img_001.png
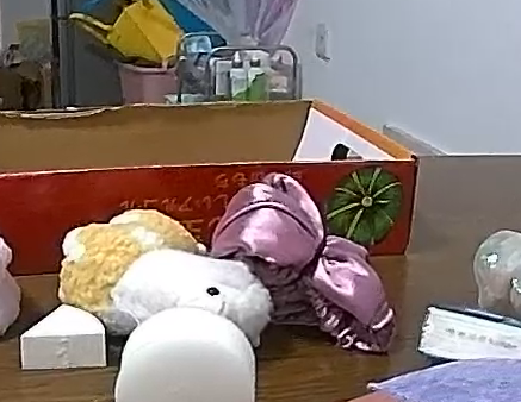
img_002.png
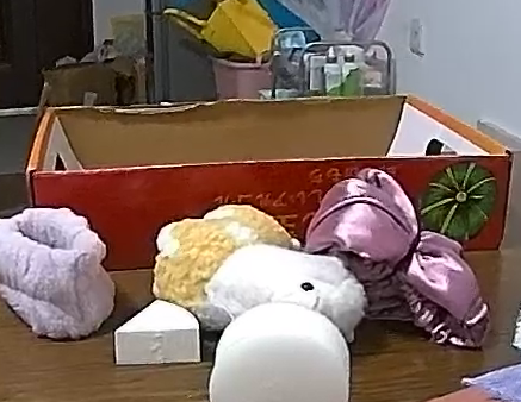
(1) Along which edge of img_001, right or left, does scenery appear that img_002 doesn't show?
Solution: right
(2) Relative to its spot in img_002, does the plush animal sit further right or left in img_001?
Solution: left
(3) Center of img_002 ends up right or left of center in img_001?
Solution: left
